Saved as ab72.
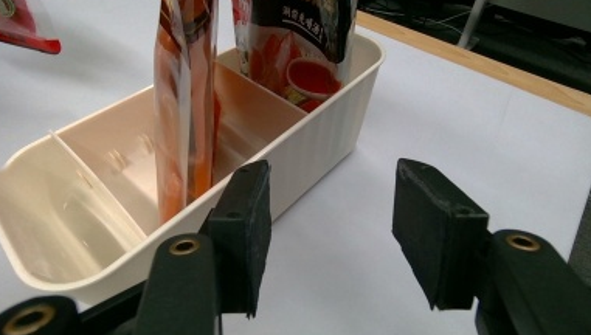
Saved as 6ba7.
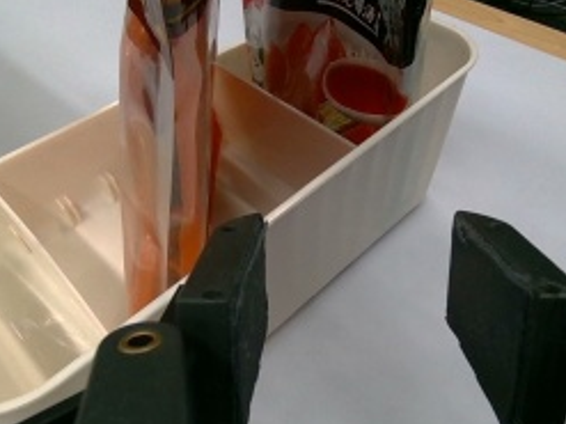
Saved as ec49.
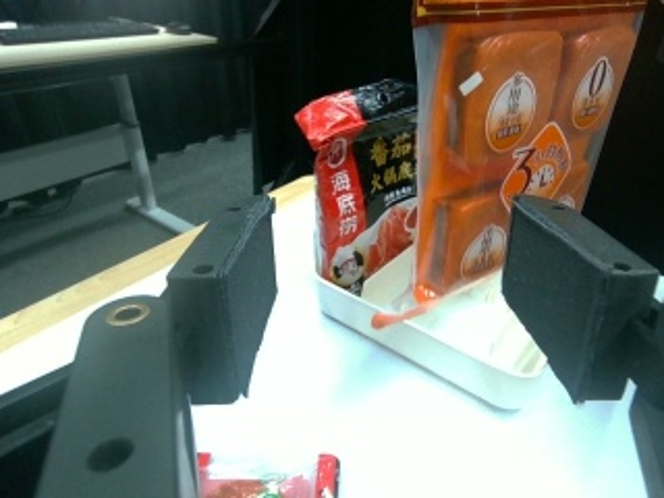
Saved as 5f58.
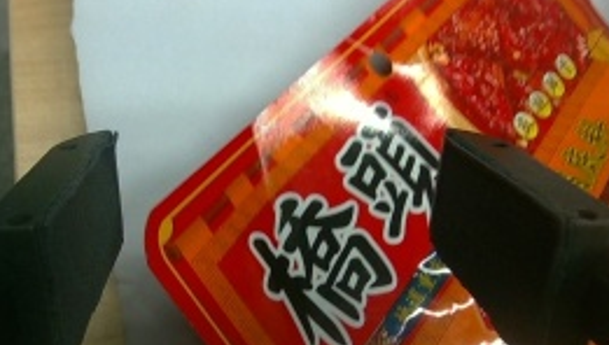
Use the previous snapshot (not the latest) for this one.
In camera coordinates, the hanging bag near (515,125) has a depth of 216 millimeters.
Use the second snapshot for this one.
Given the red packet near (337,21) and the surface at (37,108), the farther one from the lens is the surface at (37,108).
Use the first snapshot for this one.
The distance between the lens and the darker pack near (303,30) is 216 millimeters.
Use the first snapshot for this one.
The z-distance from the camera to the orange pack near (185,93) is 137 millimeters.
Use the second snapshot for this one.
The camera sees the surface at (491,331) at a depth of 80 millimeters.
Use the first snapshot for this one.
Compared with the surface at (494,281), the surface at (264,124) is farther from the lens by 207 millimeters.
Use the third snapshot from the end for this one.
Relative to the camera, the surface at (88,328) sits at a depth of 227 millimeters.
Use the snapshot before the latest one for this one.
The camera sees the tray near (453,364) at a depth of 353 millimeters.
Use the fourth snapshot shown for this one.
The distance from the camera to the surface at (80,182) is 80 millimeters.
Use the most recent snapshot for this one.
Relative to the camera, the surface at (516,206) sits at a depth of 85 millimeters.
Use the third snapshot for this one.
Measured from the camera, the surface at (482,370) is 334 millimeters away.
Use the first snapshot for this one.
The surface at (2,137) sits 302 millimeters from the camera.
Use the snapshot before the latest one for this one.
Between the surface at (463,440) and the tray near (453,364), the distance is 57 millimeters.
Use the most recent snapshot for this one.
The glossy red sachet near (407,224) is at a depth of 130 millimeters.
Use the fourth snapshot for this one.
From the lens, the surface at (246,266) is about 107 millimeters away.
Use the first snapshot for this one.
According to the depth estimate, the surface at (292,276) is 221 millimeters from the camera.
